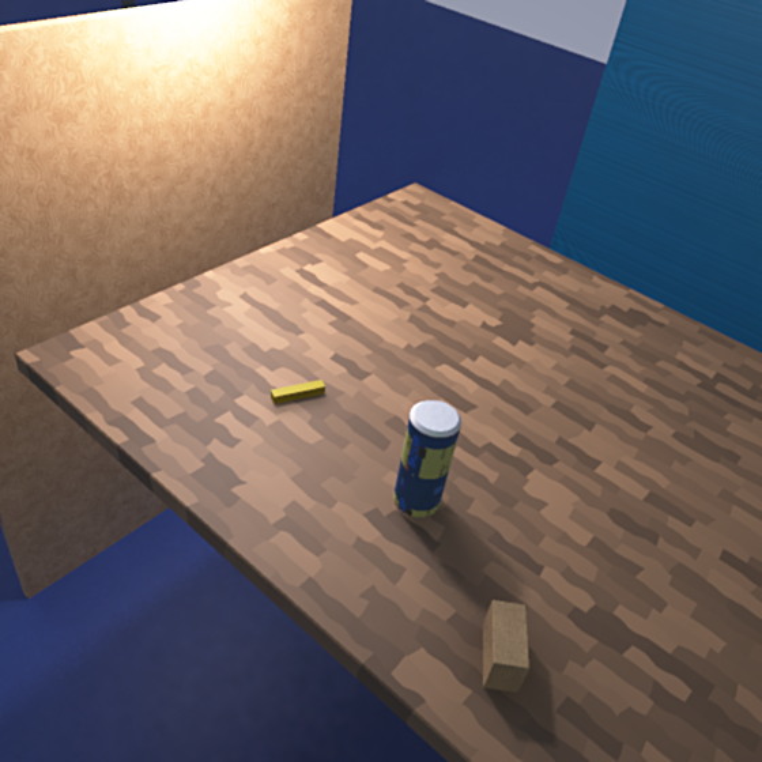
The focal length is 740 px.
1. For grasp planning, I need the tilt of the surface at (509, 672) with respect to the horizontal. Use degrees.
89 degrees
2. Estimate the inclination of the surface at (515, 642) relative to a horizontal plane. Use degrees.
0 degrees
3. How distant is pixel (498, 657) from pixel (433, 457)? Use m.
0.199 m
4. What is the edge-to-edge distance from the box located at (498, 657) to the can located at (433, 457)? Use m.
0.135 m
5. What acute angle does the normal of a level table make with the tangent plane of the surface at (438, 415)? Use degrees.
90 degrees
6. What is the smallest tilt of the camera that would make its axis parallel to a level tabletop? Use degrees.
40 degrees
